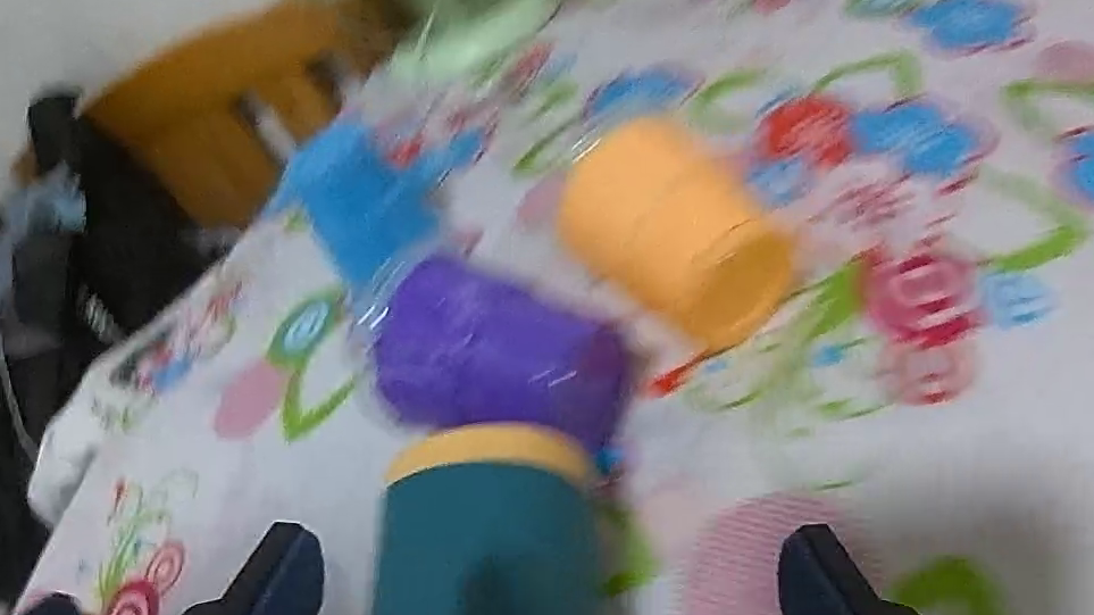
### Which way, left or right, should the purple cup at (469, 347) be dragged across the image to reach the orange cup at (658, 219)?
right

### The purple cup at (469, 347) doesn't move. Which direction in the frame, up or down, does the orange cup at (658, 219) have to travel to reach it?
down

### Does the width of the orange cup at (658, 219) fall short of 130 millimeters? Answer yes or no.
yes

